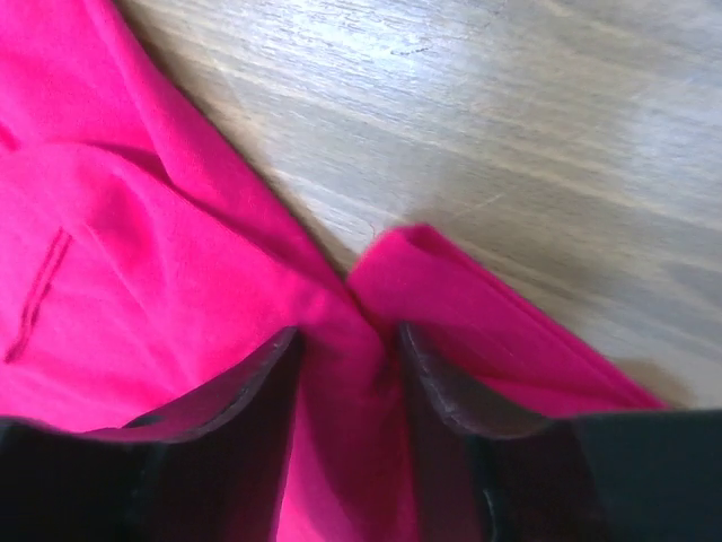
Prompt: Which object has the greater depth, point (138, 320) or point (425, 373)?
Response: My answer is point (138, 320).

Prompt: I'd like the distance from the camera to point (129, 404).
Response: 7.6 inches or so.

Prompt: Find the depth of point (660, 426).
Response: Looks like 1.3 inches.

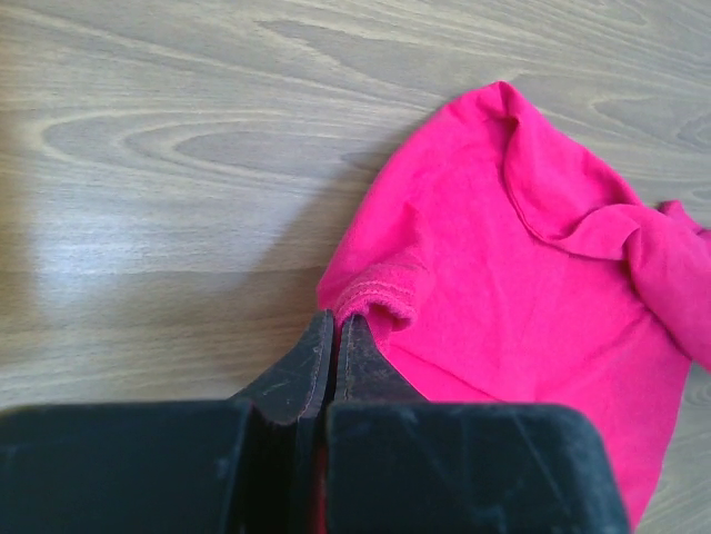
Prompt: Which object has the greater depth, point (378, 296) or point (494, 49)?
Response: My answer is point (494, 49).

Prompt: I'd like the distance from the camera to point (434, 40).
Response: 11.9 inches or so.

Prompt: Find the depth of point (626, 269).
Response: Looks like 15.2 inches.

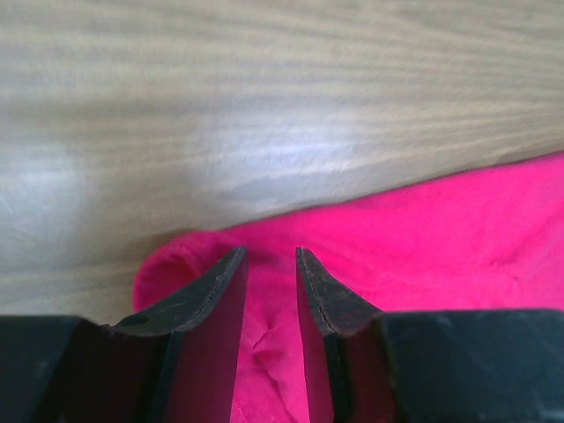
Prompt: Which object has the greater depth, point (513, 115) or point (275, 122)?
Response: My answer is point (513, 115).

Prompt: I'd like the distance from the camera to point (423, 70).
Response: 8.0 inches or so.

Prompt: Find the depth of point (337, 25).
Response: Looks like 6.9 inches.

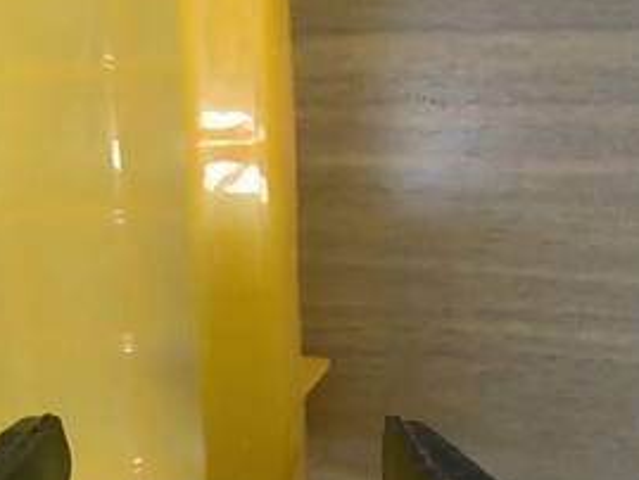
Prompt: Which object has the greater depth, point (260, 464) or point (580, 343)?
Response: My answer is point (580, 343).

Prompt: I'd like the distance from the camera to point (224, 438).
Response: 5.7 inches or so.

Prompt: Find the depth of point (557, 127).
Response: Looks like 6.6 inches.

